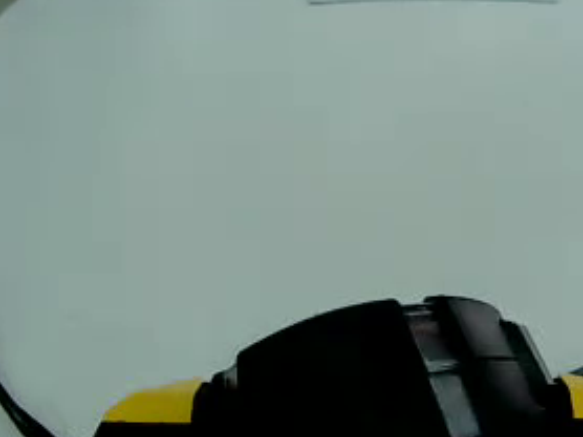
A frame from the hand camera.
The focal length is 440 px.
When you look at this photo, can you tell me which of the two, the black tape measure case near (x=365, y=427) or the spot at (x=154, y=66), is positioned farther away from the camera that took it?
spot at (x=154, y=66)
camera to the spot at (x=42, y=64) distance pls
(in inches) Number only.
14.5
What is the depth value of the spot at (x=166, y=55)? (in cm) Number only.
34.5
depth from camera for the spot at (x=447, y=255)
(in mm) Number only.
191
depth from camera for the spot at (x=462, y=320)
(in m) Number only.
0.077
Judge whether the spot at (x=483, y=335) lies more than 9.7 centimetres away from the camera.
no
